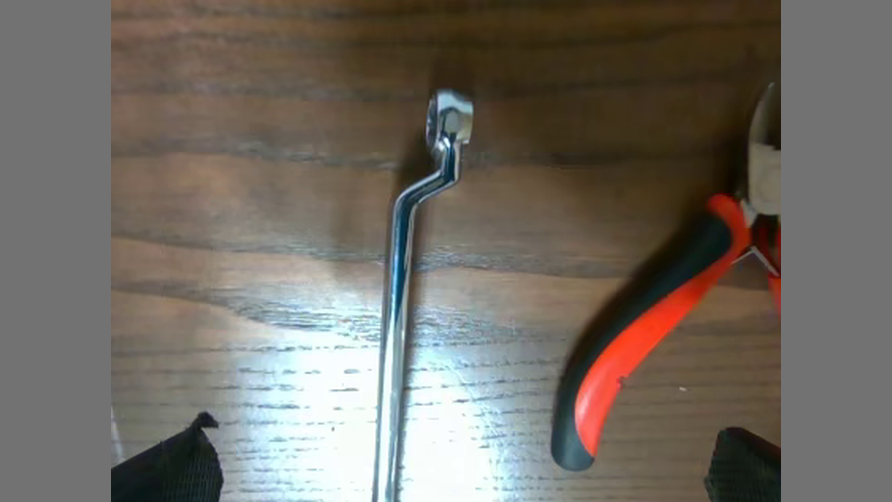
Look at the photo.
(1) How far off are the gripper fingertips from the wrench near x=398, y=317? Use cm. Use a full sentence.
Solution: The gap from the gripper tips to the wrench near x=398, y=317 is around 5.4 cm.
